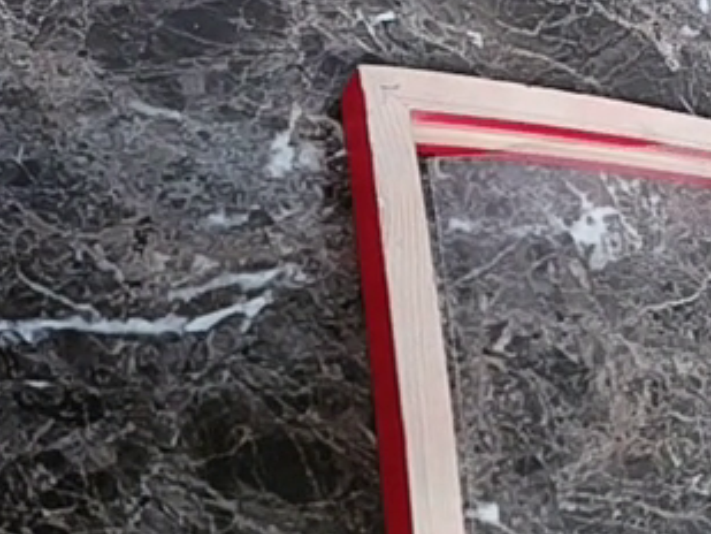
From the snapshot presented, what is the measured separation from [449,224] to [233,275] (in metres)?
0.075

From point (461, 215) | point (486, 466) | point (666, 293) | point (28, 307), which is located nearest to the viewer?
point (28, 307)

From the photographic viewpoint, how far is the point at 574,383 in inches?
10.13

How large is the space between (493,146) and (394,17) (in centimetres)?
6.1

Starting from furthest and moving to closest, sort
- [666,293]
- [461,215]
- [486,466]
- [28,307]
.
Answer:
[666,293] → [461,215] → [486,466] → [28,307]

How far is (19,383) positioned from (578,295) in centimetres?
18.4

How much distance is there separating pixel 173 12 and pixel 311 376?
12.9cm

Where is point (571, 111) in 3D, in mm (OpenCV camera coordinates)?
(79, -58, 280)

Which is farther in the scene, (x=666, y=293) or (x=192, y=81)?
(x=666, y=293)

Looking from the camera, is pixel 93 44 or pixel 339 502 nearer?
pixel 339 502

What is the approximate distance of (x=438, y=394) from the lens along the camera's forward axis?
0.215m

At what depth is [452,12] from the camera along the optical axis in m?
0.293

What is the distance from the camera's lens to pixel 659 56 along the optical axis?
330 mm

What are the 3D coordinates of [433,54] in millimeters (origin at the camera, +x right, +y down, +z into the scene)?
(29, -78, 283)

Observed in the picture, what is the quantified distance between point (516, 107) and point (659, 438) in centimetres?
12.6

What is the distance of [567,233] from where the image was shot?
0.907ft

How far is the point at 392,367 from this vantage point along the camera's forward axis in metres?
0.217

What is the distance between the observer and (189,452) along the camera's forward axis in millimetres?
207

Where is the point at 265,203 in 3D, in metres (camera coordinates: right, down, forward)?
(-0.027, -0.019, 0.240)

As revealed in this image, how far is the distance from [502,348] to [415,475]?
0.063 metres

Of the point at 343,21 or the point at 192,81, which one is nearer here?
the point at 192,81

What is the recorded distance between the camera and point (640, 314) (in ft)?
0.910

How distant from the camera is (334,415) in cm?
22.5
